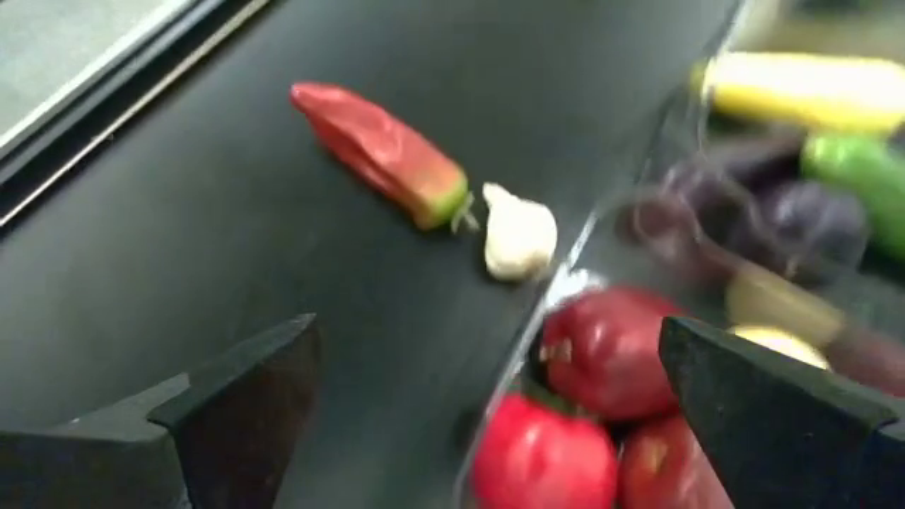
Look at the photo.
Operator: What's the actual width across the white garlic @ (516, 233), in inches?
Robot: 1.6
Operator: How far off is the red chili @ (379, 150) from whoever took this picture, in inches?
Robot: 10.7
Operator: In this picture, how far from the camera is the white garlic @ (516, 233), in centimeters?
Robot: 26.4
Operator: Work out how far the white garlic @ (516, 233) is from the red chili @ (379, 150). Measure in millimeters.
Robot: 95
